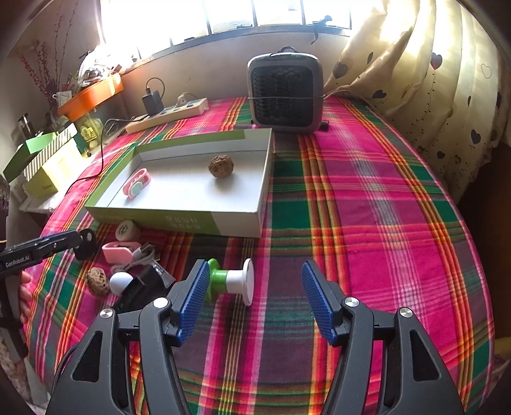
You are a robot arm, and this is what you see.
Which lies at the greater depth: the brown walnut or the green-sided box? the brown walnut
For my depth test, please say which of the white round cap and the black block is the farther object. the white round cap
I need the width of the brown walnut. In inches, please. 1.1in
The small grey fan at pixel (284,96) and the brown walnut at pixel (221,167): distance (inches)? 5.8in
